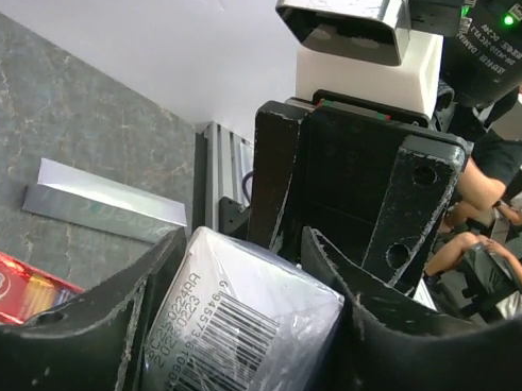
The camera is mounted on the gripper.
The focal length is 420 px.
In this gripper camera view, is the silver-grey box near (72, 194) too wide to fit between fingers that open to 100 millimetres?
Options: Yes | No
No
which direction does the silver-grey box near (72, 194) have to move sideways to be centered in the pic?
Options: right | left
right
